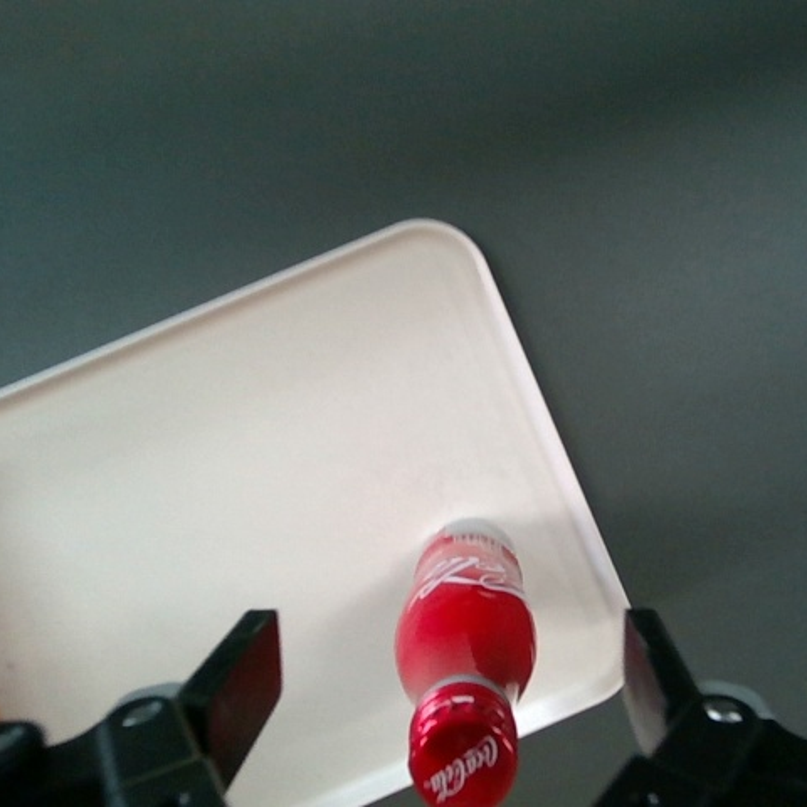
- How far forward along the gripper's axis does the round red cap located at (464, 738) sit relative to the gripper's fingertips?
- Still 0.4 inches.
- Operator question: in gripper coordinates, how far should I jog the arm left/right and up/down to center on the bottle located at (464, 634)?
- It's 0.1 inches right and 1.2 inches down.
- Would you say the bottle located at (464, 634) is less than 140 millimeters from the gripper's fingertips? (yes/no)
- Yes
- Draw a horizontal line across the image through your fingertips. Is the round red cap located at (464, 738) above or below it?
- The round red cap located at (464, 738) appears below the fingertips in the image.
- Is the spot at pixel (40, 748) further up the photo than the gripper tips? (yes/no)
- No.
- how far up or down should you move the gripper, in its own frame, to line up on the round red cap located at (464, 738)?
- The gripper should go 1.4 inches down.
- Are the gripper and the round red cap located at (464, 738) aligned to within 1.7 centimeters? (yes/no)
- No
